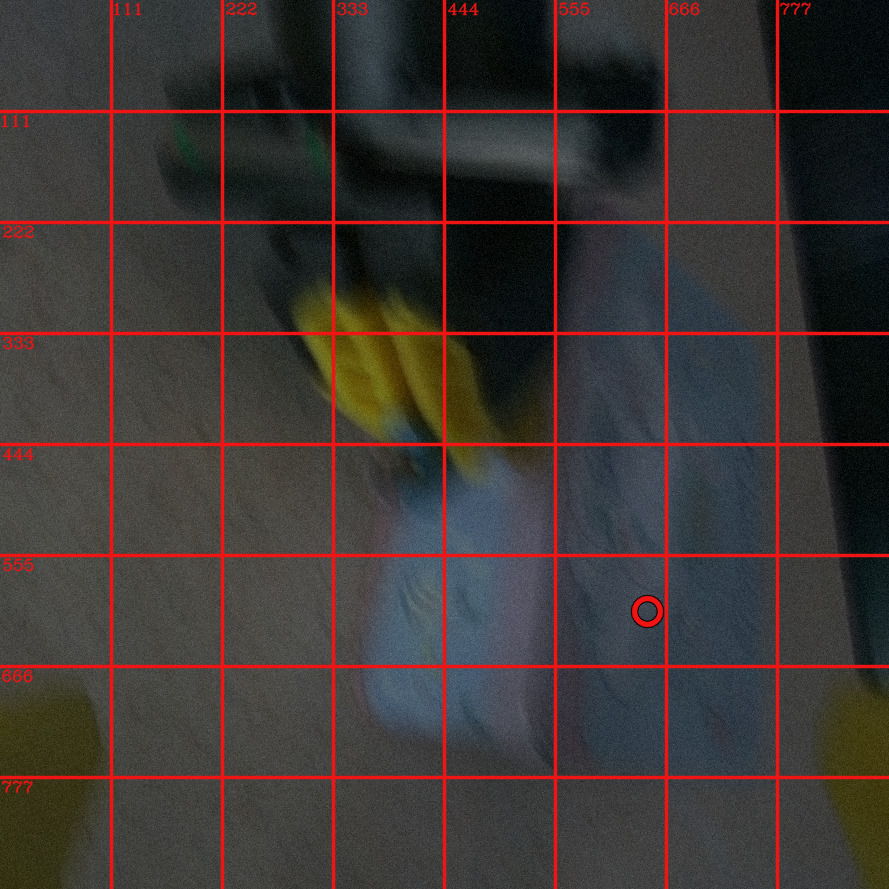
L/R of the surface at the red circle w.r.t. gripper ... Right
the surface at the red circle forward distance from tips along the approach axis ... 108 millimeters
